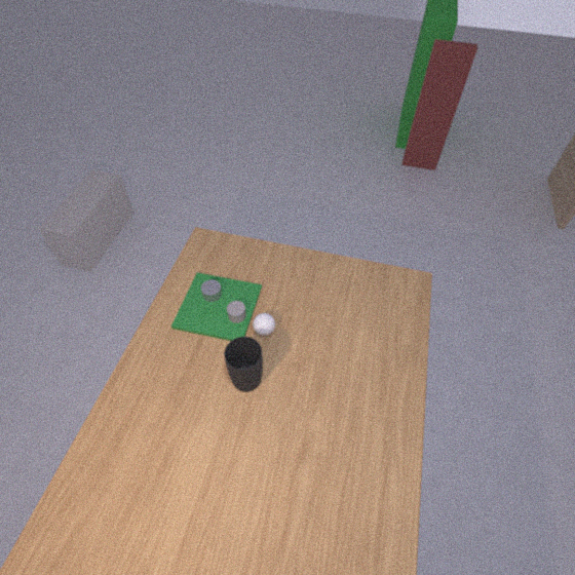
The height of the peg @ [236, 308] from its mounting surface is 0.034 m.
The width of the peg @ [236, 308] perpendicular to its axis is 0.047 m.
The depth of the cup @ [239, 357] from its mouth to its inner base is 0.123 m.
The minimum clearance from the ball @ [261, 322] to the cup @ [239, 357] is 0.075 m.
